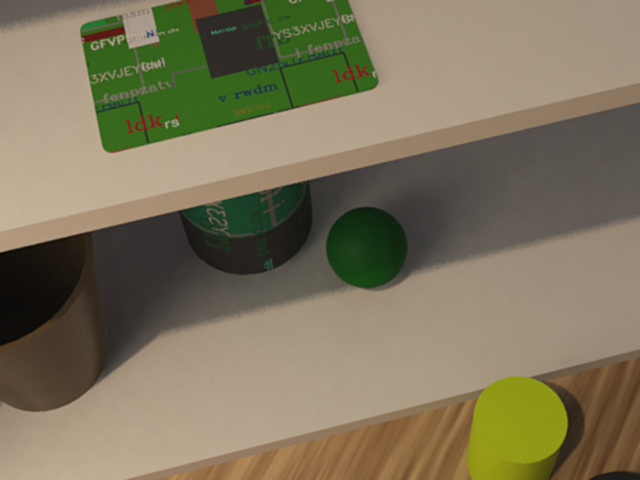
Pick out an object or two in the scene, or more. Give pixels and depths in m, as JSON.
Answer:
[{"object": "cylinder", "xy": [516, 431], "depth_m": 0.444}]

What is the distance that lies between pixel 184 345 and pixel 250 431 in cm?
5.6

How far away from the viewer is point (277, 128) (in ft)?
1.051

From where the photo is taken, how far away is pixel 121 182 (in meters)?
0.313

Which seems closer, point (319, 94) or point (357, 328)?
point (319, 94)

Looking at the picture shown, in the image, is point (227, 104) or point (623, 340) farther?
point (623, 340)

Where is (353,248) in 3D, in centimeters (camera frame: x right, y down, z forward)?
(1.6, 0.4, 50.0)

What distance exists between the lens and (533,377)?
502mm

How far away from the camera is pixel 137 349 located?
51.9 cm

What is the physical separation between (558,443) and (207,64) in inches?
8.67

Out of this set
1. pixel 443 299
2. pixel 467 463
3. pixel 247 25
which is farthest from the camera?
pixel 443 299

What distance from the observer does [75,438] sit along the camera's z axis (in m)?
0.497

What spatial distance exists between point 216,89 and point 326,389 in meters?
0.213

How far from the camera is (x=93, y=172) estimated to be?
316 mm

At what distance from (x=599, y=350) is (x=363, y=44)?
237mm

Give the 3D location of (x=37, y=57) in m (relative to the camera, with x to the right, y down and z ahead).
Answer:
(-0.090, -0.058, 0.340)

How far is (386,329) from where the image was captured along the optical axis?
1.696 ft

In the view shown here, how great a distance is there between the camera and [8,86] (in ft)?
1.099
